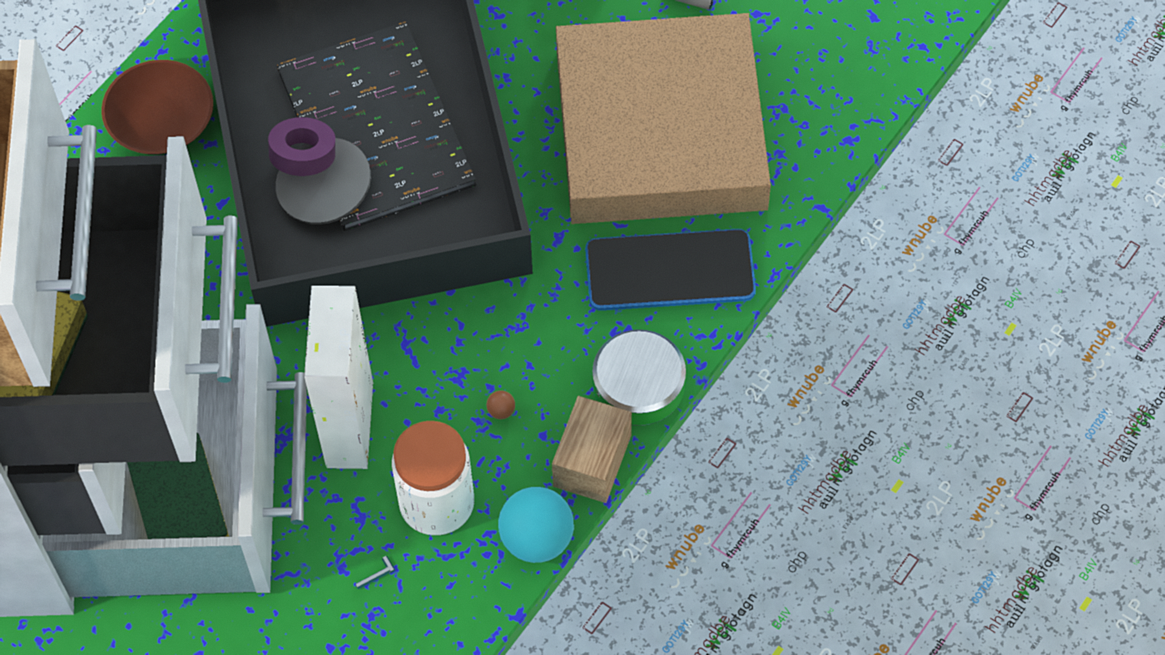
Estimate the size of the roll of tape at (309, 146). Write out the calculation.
Physical size ≈ 6.2 cm
Endpoints: (269, 146), (334, 146)
Size in the image = 334 - 269 = 65 px
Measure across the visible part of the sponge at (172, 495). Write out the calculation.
Physical size ≈ 6.8 cm
Endpoints: (139, 505), (213, 484)
Size in the image = √((213 - 139)² + (505 - 484)²) = 77 px
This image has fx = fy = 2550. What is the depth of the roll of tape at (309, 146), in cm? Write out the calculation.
Distance = focal length · physical size / size in the image = 2550 · 6.2 / 65 = 243.2 cm
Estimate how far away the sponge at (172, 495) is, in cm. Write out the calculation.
Distance = focal length · physical size / size in the image = 2550 · 6.8 / 77 = 225.2 cm
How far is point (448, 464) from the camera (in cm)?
220.3
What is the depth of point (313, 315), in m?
2.182
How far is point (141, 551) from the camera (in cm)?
217.1
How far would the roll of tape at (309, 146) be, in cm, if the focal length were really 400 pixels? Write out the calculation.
Distance = focal length · physical size / size in the image = 400 · 6.2 / 65 = 38.2 cm
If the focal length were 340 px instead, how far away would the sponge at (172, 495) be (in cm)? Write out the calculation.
Distance = focal length · physical size / size in the image = 340 · 6.8 / 77 = 30.0 cm
